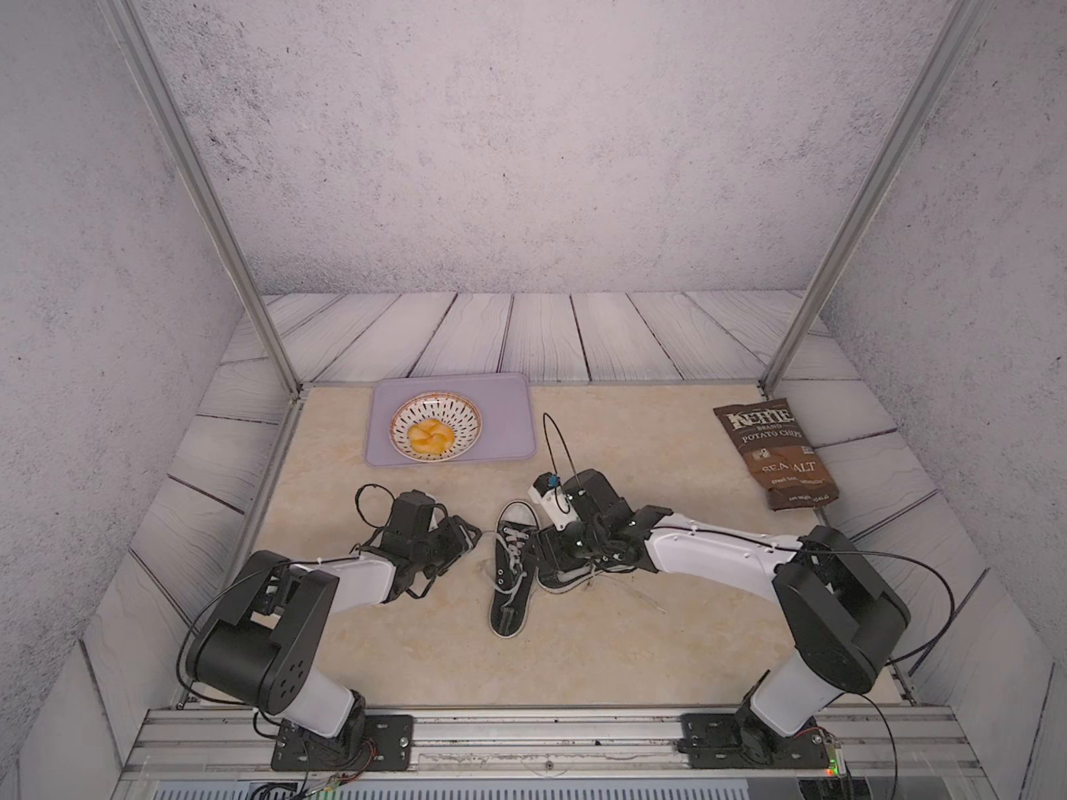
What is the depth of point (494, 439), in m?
1.123
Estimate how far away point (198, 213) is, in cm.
90.7
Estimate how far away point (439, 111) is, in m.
0.819
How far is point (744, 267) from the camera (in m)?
1.031
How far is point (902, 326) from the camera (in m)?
0.856
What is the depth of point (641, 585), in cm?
90.8
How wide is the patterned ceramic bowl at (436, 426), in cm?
18.7
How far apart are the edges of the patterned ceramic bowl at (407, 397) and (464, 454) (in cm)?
19.9
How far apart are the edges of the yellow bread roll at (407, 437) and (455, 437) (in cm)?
10.5
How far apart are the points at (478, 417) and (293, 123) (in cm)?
63.4
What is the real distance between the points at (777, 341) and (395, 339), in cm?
89.0
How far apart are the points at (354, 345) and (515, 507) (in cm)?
55.1
